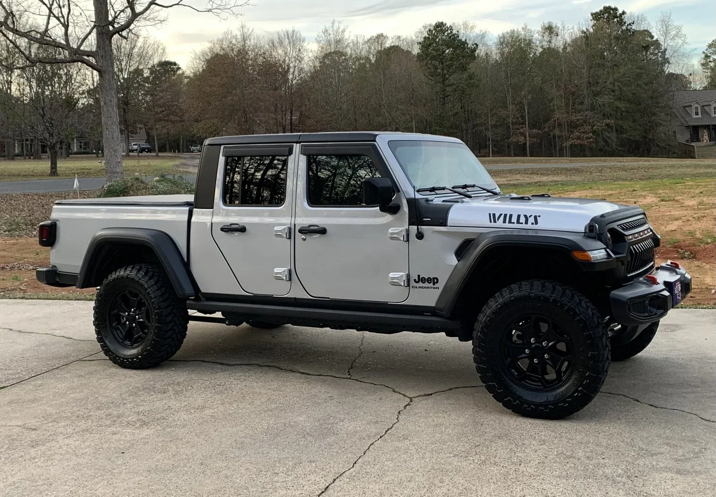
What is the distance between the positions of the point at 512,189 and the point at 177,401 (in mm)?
20093

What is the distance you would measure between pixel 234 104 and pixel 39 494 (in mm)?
43638

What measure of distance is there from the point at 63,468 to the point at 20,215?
55.3 ft

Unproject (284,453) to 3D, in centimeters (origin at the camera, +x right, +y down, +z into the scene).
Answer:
(-42, 117, 393)

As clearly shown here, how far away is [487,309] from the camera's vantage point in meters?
4.42

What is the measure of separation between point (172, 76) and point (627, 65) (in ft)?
161

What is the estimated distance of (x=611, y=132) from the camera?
64.9 meters

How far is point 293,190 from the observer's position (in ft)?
17.0

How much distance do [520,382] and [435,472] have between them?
104cm

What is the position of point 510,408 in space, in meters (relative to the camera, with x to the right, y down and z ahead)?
(0.98, 1.02, 4.39)

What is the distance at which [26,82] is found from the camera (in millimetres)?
36938

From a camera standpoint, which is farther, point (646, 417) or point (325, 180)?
point (325, 180)

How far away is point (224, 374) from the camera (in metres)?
5.55

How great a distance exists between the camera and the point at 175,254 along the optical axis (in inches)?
219

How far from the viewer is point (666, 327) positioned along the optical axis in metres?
6.55

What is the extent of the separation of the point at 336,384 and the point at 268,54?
1759 inches

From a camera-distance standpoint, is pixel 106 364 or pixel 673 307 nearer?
pixel 673 307

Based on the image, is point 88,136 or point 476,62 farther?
point 476,62

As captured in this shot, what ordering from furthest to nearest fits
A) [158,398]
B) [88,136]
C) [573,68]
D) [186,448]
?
[573,68]
[88,136]
[158,398]
[186,448]

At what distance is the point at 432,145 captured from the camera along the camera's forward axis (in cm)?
536

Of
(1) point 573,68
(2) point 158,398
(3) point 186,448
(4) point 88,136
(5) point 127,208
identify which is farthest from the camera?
(1) point 573,68

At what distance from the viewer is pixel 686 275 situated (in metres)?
4.96

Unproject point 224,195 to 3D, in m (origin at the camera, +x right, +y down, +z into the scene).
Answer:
(-1.06, -0.42, 5.47)
